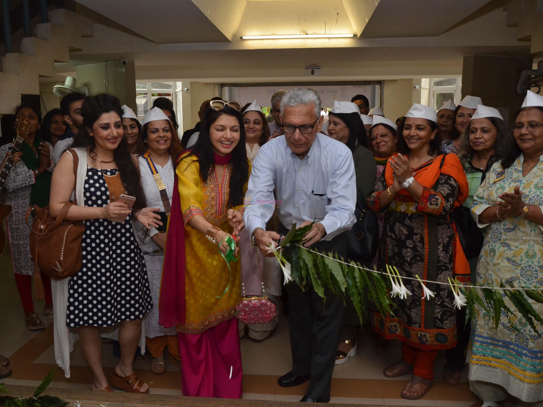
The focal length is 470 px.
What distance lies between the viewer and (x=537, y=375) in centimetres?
236

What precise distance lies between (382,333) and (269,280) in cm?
83

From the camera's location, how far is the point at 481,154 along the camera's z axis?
307 cm

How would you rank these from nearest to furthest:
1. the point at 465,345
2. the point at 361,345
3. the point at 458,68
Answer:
the point at 465,345 < the point at 361,345 < the point at 458,68

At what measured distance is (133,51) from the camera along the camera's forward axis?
21.7ft

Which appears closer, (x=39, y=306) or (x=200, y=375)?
(x=200, y=375)

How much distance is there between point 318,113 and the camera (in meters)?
2.34

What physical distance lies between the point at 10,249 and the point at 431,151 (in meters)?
3.60

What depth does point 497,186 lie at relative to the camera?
2.49 m

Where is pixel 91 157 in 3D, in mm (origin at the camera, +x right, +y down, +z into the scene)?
(-971, -247, 2491)

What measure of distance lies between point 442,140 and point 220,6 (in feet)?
10.2

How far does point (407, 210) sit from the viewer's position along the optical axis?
2.72 m

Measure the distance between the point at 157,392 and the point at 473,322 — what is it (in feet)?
6.18

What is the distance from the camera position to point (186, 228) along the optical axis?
252cm

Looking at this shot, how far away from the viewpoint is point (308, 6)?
6.84m

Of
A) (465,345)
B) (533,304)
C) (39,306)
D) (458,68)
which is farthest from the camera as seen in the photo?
(458,68)

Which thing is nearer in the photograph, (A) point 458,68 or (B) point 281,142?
(B) point 281,142

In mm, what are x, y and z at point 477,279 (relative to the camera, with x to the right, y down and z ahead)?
(1155, 429, 2636)

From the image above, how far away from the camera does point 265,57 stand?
24.6 ft

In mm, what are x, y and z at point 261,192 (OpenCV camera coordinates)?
(-53, -59, 2443)

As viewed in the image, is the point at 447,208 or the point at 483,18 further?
the point at 483,18

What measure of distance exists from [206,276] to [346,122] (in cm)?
149

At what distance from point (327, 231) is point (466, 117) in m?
2.10
